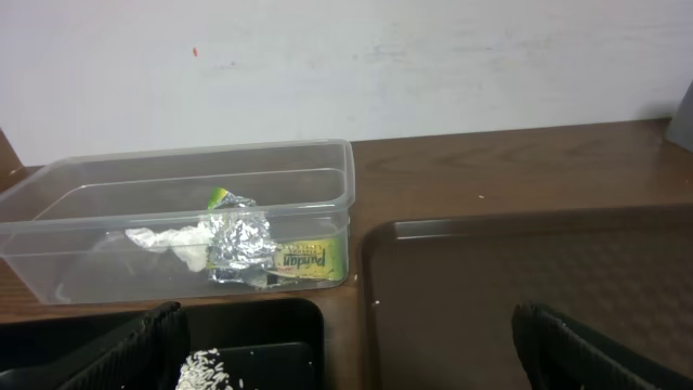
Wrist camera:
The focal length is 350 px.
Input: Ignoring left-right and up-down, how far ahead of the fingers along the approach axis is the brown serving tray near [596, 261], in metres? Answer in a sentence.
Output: Moving straight along its axis, the tool tip reaches the level of the brown serving tray near [596, 261] after 0.202 metres.
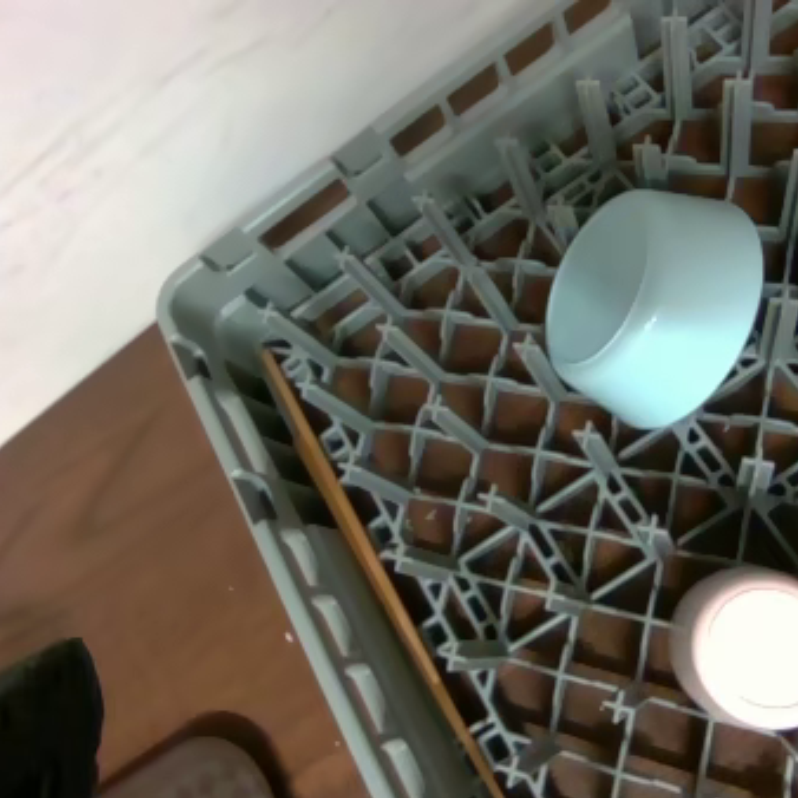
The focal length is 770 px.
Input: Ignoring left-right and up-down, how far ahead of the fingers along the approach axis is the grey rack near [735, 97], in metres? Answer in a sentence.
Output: Moving straight along its axis, the tool tip reaches the level of the grey rack near [735, 97] after 0.343 metres.
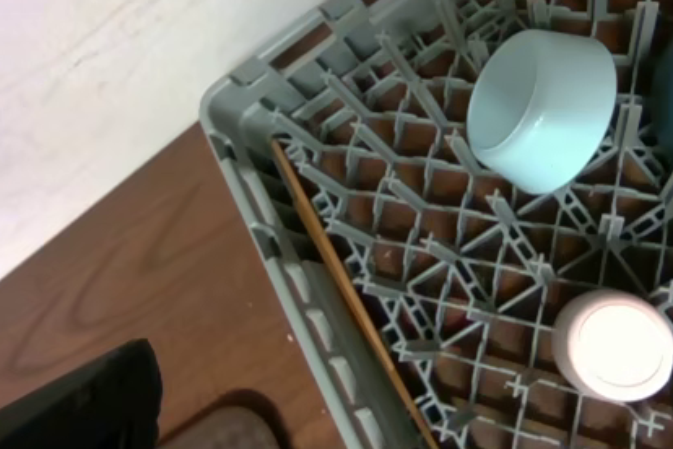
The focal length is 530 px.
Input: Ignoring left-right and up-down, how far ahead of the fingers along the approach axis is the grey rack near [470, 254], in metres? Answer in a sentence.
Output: Moving straight along its axis, the tool tip reaches the level of the grey rack near [470, 254] after 0.295 metres.
